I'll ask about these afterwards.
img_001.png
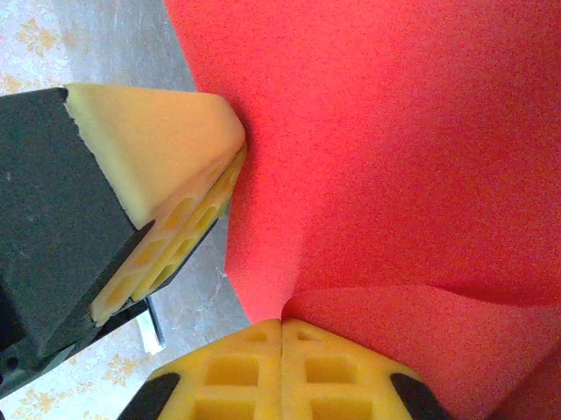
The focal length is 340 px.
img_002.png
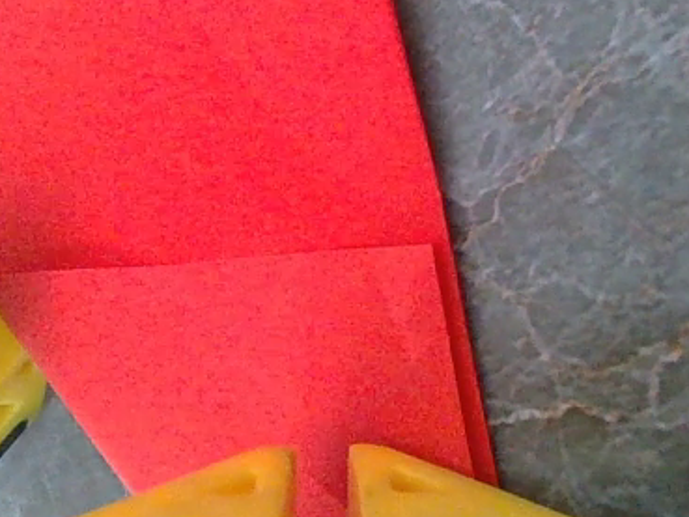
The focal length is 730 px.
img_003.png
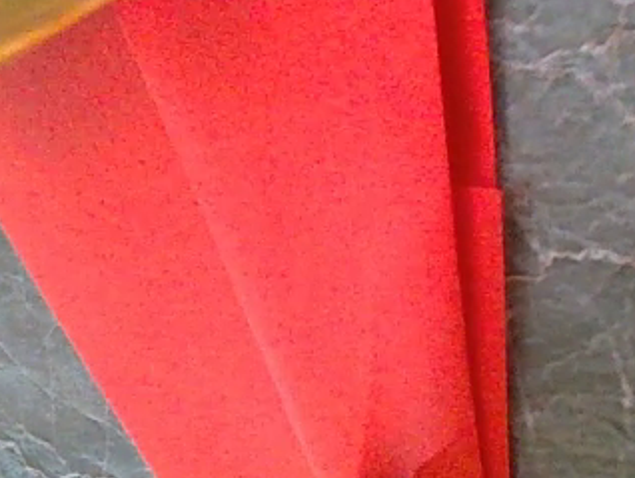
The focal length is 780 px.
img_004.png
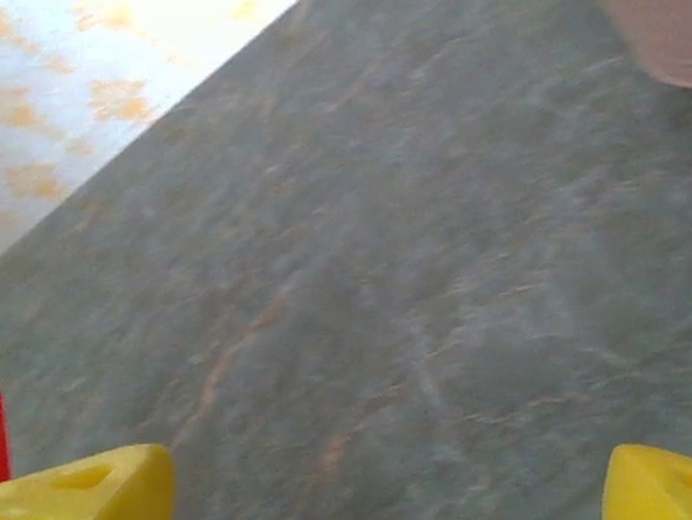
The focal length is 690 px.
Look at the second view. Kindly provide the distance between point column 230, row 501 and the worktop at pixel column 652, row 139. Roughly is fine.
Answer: Estimated: 54 millimeters.
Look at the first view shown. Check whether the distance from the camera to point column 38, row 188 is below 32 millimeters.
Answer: No.
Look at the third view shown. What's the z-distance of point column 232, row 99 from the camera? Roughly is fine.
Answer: I'd say 89 millimeters.
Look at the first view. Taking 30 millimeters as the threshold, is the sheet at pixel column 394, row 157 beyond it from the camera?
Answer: Yes.
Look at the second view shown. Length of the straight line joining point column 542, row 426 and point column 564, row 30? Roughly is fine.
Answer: Straight line: 41 millimeters.
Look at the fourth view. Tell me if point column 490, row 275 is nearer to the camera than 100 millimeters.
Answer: No.
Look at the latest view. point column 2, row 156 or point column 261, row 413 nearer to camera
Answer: Point column 261, row 413 is closest.
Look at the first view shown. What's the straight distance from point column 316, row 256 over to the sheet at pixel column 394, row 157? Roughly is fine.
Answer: approx 34 millimeters
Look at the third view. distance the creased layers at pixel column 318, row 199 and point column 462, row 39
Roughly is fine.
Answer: Looks like 23 millimeters.
